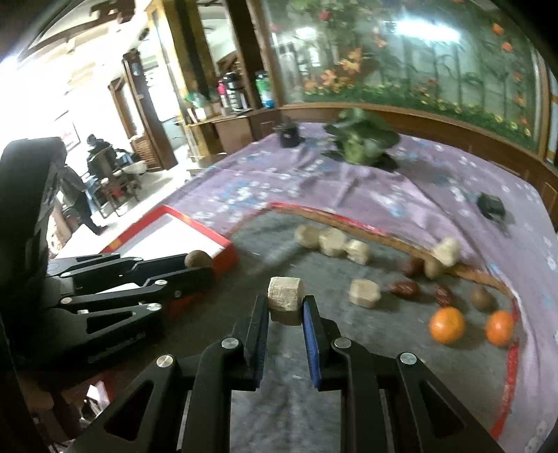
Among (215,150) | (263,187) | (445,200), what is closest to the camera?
(445,200)

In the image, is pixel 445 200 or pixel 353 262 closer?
pixel 353 262

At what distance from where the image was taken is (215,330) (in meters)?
0.200

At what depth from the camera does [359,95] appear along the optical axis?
1005 mm

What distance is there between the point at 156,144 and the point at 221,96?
2.213 m

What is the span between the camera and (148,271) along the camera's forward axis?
13.7cm

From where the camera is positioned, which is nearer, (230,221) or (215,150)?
(230,221)

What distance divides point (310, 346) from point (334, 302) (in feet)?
0.427

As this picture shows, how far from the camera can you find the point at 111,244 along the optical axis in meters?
0.333

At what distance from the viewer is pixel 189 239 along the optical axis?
12.49 inches

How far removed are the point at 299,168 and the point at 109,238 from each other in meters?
2.762

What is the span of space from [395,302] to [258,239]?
186 mm

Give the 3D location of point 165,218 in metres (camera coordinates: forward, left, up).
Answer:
(0.393, 0.236, 0.060)

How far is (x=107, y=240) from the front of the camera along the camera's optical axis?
6.756 ft

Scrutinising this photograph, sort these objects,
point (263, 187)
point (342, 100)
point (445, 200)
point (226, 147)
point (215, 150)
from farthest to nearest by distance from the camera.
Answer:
point (215, 150)
point (226, 147)
point (342, 100)
point (263, 187)
point (445, 200)

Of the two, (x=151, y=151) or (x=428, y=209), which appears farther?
(x=151, y=151)

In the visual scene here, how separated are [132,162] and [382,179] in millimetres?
3764

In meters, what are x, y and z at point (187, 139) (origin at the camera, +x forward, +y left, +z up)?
(1.967, 1.022, 1.181)

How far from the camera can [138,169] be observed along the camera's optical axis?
100.96 inches

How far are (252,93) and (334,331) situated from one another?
5.824ft

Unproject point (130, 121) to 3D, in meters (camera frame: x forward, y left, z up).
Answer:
(3.140, 3.200, 2.696)

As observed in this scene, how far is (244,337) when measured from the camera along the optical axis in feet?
0.280

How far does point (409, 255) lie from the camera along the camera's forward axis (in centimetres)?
21.5
